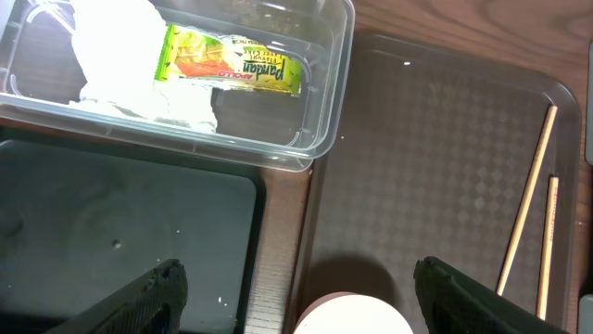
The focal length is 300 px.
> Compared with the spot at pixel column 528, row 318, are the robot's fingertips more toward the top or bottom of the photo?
The robot's fingertips are nearer the top of the photo than the spot at pixel column 528, row 318.
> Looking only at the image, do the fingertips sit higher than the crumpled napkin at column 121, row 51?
Nope.
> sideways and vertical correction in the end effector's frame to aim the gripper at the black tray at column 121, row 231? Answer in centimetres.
In the tool frame, pointing the fingers straight at the black tray at column 121, row 231 calls for a shift of 17.2 cm left and 11.1 cm down.
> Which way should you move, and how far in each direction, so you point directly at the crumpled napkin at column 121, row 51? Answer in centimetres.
For the TCP to aim directly at the crumpled napkin at column 121, row 51, the required in-plane correction is 16.1 cm left and 4.8 cm up.
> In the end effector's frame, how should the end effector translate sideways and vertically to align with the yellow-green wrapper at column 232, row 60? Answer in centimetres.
The alignment correction needed for the yellow-green wrapper at column 232, row 60 in the gripper's frame is 6.6 cm left and 3.6 cm up.
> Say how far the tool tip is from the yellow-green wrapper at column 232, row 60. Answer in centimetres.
Measured at the fingertips, my distance to the yellow-green wrapper at column 232, row 60 is 25.4 cm.
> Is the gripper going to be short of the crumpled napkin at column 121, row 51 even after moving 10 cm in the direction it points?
Yep
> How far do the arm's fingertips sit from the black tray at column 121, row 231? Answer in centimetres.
Distance from the claw tips to the black tray at column 121, row 231 is estimated at 26.2 cm.
